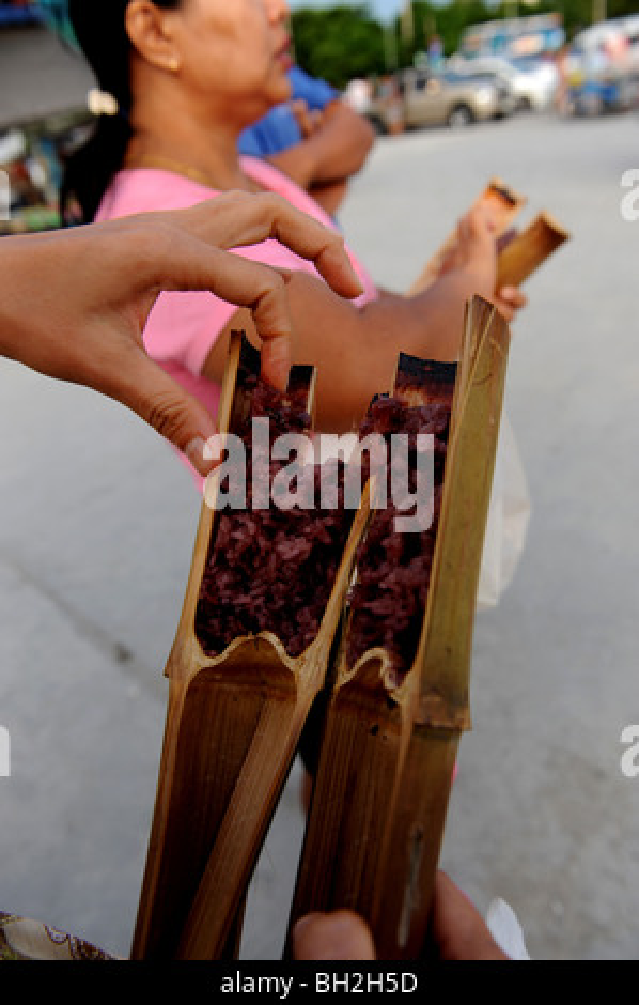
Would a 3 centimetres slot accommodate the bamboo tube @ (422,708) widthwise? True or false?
False.

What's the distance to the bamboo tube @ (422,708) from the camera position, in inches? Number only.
15.0

